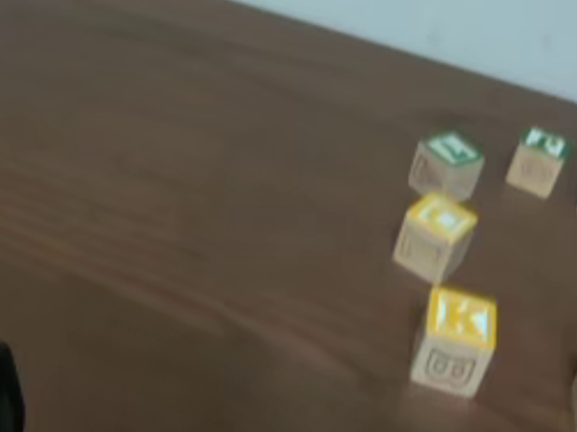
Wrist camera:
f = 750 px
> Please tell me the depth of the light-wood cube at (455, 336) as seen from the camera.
316 mm
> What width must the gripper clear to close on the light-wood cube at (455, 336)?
31 mm
